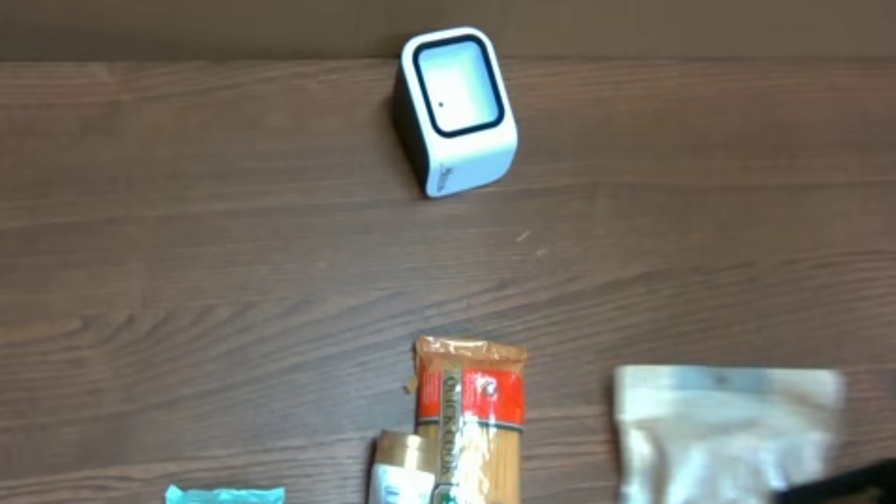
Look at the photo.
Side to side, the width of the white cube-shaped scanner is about 10.5 centimeters.
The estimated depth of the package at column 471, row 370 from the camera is 50.5 centimeters.
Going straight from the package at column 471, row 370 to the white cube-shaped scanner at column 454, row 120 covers 21.8 centimeters.
